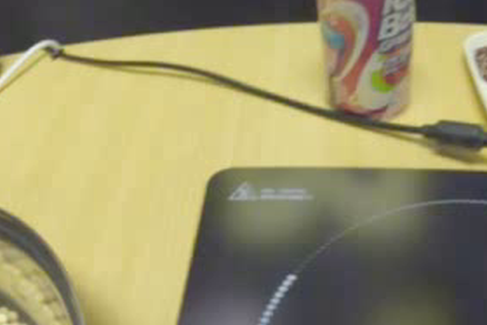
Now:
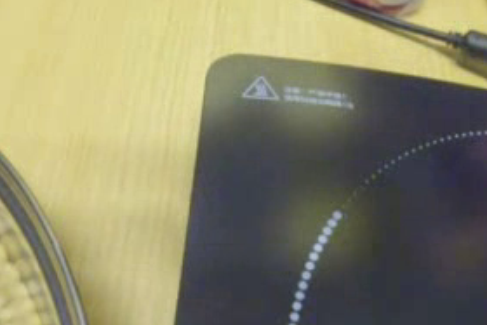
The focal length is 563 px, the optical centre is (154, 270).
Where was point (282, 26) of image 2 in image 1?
[288, 139]
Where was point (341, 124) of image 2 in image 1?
[302, 212]
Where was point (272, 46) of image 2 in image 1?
[276, 157]
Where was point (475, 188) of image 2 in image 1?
[411, 249]
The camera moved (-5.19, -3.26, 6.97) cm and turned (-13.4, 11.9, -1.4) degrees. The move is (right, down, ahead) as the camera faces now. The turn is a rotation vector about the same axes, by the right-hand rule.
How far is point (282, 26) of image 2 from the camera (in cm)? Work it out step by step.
In image 1: (288, 139)
Lens distortion: too large to triangulate
Depth by eye ≈ 28.8 cm
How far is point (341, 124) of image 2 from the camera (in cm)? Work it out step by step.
In image 1: (302, 212)
Lens distortion: too large to triangulate
Depth by eye ≈ 20.1 cm
